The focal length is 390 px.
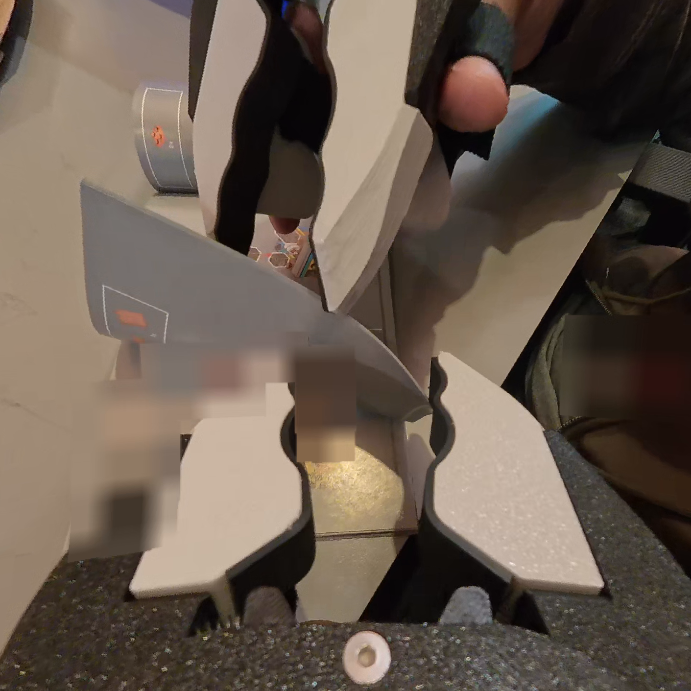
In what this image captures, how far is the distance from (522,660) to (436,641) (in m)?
0.01

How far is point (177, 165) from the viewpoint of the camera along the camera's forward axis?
223 millimetres

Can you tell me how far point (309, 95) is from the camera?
16.1 centimetres

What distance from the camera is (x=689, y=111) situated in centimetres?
26.5

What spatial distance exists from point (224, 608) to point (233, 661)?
0.052 feet

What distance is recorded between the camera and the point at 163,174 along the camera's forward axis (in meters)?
0.23

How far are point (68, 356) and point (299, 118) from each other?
0.14 m

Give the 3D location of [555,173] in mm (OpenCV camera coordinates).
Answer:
(149, -118, 283)

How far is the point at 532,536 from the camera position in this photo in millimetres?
63

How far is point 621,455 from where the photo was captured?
24.7 cm

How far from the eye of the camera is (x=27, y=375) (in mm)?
179

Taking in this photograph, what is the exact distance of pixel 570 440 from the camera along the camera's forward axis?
294 millimetres

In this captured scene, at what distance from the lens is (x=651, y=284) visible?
0.33m

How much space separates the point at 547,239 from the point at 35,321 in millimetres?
278

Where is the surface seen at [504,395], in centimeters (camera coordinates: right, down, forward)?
(4.3, 1.4, 10.2)

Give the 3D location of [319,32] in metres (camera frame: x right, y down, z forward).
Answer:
(-0.008, -0.108, 0.154)
